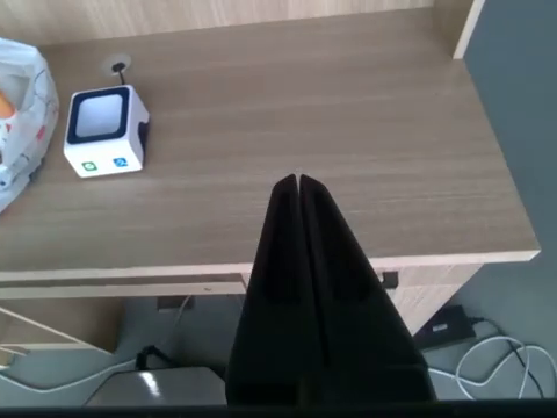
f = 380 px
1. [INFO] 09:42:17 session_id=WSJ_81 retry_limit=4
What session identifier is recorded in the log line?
The recorded session identifier is WSJ_81.
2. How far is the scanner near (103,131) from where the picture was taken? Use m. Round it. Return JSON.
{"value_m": 0.50}
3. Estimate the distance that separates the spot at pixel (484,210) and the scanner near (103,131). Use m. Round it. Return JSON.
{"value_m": 0.50}
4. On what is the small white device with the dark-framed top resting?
On the wooden desk
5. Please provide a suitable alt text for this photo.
A black gripper points towards a wood-grain desk holding a small white device and a patterned plastic bag.
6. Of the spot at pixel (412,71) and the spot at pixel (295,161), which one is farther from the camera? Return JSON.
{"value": "spot at pixel (412,71)"}
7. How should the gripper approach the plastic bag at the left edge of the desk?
Gently, to avoid tearing it
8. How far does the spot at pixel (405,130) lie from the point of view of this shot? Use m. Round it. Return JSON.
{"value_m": 0.54}
